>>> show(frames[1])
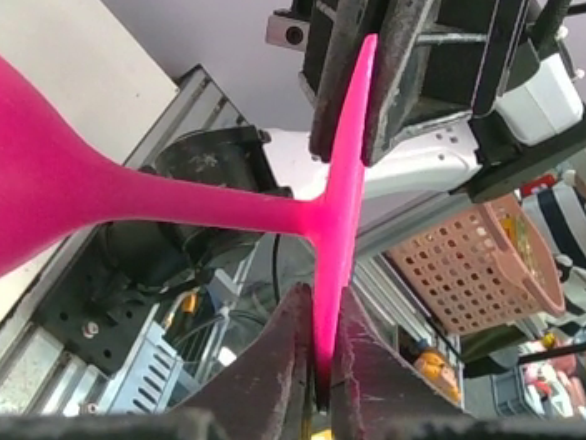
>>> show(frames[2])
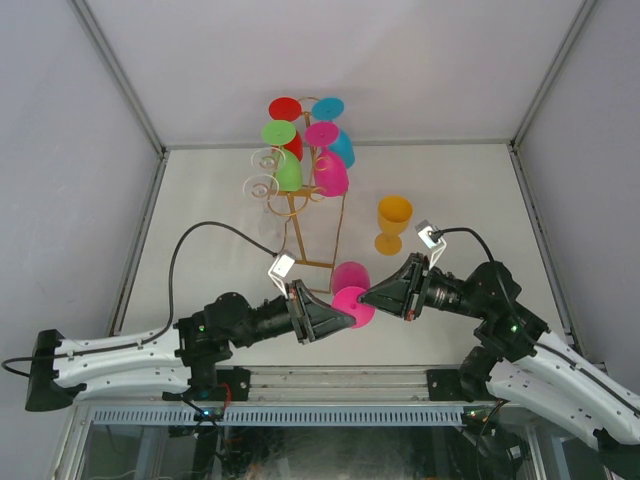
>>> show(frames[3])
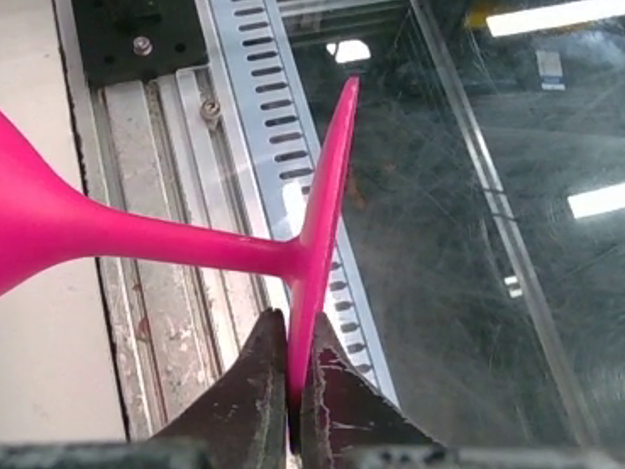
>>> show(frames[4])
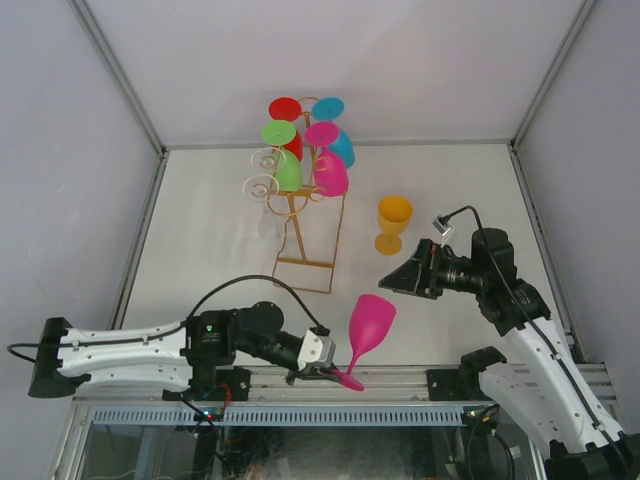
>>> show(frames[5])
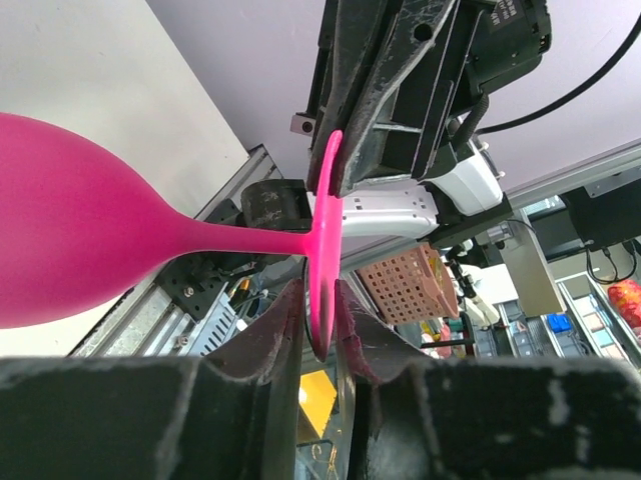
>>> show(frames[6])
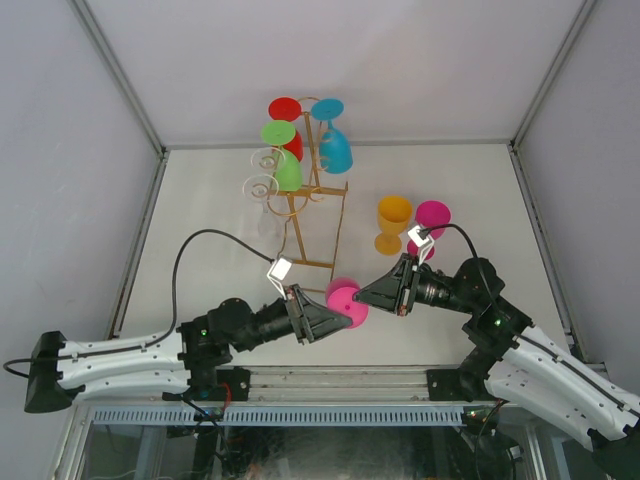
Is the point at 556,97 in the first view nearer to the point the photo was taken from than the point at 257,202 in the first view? No.
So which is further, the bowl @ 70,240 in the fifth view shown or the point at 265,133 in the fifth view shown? It's the point at 265,133 in the fifth view shown.
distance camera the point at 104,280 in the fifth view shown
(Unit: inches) It's 4.7in away.
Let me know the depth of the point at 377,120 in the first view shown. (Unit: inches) Somewhere near 5.1in.
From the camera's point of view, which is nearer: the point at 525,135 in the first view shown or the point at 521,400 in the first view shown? The point at 525,135 in the first view shown, it seems.
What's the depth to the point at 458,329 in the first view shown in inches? The point at 458,329 in the first view shown sits about 39.0in away.
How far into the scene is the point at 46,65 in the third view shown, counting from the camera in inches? It's 14.8in away.
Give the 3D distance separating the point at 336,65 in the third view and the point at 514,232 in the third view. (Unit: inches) 5.6in or so.
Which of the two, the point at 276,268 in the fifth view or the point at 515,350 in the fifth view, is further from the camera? Farther: the point at 515,350 in the fifth view
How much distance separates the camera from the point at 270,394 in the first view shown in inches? About 3.4in.
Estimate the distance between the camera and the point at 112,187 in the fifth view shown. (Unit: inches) The depth is 4.6in.
